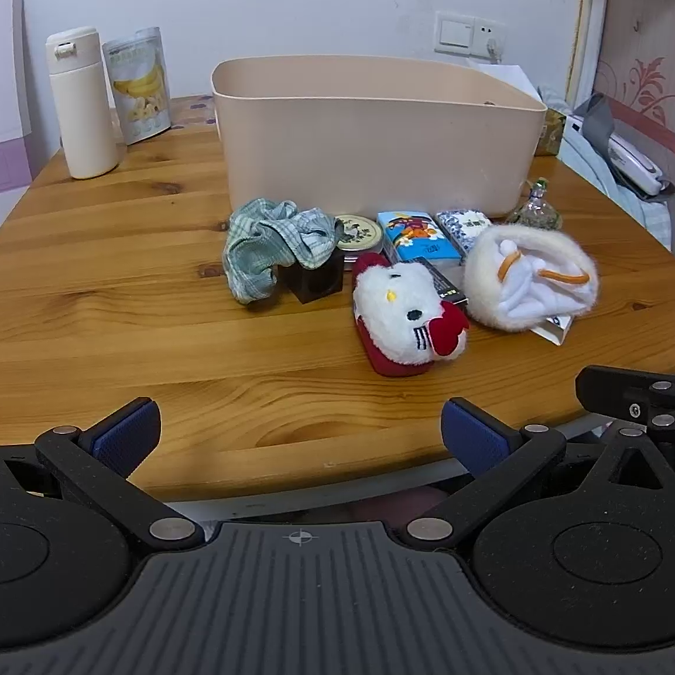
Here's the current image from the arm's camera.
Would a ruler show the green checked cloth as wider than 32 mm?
yes

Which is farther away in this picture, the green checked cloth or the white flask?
the white flask

